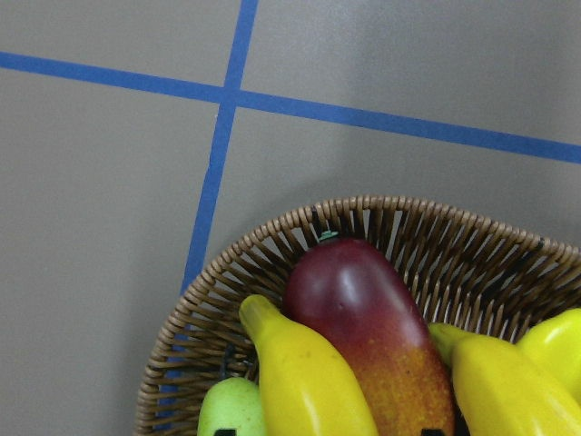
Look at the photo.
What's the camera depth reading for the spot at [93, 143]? 10.0in
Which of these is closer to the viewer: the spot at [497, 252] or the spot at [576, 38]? the spot at [497, 252]
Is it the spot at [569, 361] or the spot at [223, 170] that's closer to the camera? the spot at [569, 361]
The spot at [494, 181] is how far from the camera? 9.2in
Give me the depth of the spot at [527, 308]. 8.5in
